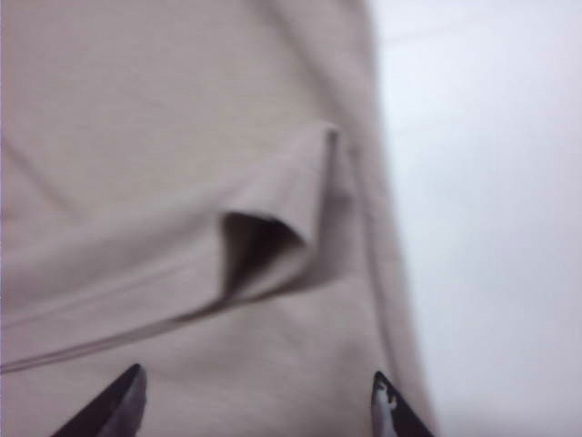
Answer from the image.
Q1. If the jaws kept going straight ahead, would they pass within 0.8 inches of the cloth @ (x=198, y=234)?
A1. no

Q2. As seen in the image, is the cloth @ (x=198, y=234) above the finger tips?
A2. Yes.

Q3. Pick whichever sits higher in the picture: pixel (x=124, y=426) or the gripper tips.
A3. The gripper tips are higher in the picture.

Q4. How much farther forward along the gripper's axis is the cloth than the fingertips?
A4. Around 3.4 inches to go.

